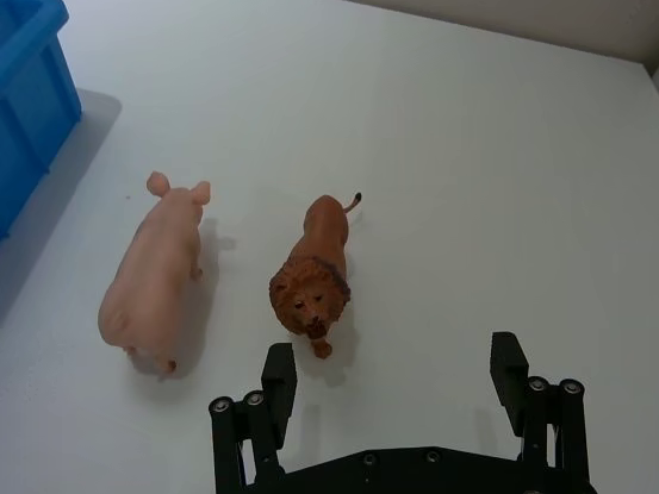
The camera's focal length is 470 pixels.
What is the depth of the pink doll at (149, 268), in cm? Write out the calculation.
Actual size: about 3.1 cm
Edges: (122, 261), (192, 280)
Size in the image = sqrt((192 - 122)^2 + (280 - 261)^2) = 73 px
Distance from the camera = focal length * actual size / size in the image = 470 * 3.1 / 73 = 20.0 cm
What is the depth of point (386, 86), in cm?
39.0
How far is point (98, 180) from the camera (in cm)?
27.7
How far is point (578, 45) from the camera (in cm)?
50.0
